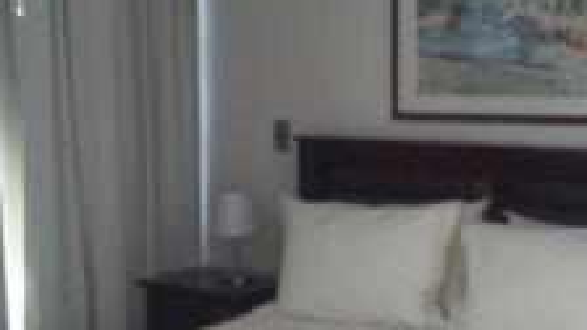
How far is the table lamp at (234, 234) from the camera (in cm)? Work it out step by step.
Edge pixels: (236, 189), (236, 287)
Real span: about 36.1 cm
Span in the image = 287 - 189 = 98 px
Focal length: about 1210 px
Distance = focal length * real span / span in the image = 1210 * 36.1 / 98 = 445.7 cm
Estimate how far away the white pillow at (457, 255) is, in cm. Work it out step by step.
Edge pixels: (483, 199), (442, 315)
Real span: about 40.2 cm
Span in the image = sqrt((483 - 442)^2 + (315 - 199)^2) = 123 px
Distance = focal length * real span / span in the image = 1210 * 40.2 / 123 = 395.5 cm
